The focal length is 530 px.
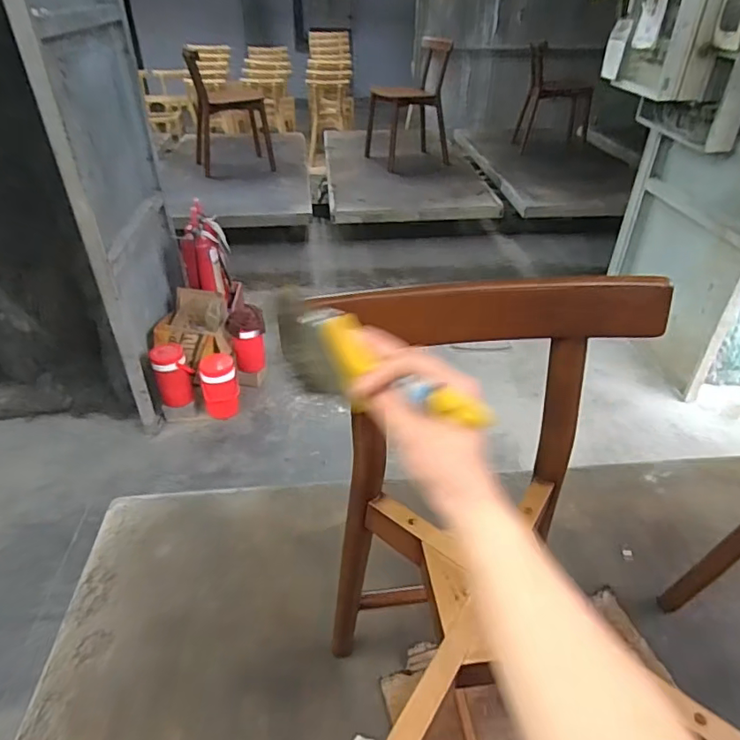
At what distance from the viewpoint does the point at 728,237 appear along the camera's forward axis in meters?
1.95

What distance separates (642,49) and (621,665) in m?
2.40

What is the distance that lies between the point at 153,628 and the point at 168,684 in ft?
0.47

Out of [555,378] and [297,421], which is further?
[297,421]

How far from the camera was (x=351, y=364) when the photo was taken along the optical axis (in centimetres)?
43.6

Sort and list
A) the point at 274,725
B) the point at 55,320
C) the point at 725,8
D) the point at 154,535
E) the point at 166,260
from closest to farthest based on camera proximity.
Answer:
the point at 274,725 → the point at 154,535 → the point at 725,8 → the point at 55,320 → the point at 166,260

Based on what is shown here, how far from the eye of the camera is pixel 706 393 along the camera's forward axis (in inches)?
92.53

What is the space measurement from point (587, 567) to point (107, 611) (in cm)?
109.0

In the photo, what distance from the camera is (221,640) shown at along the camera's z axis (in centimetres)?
109.6

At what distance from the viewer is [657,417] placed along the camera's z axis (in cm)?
218.4

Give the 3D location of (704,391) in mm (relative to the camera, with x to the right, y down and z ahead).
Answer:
(1486, 96, 2348)

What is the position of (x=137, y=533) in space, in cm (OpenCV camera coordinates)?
(-58.1, 40.9, 131.9)

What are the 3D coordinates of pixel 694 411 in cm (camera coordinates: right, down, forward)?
(132.2, 16.7, 215.2)

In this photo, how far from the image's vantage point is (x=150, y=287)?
2286mm

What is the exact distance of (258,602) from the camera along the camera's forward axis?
115.1 centimetres

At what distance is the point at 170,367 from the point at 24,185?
31.35 inches

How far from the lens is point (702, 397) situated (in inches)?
92.23

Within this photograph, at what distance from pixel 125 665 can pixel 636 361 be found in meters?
2.09

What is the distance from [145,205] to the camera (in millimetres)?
2136

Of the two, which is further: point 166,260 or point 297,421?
point 166,260

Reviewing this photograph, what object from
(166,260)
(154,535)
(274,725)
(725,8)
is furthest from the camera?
(166,260)

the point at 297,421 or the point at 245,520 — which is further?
the point at 297,421

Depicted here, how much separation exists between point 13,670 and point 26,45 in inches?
64.13
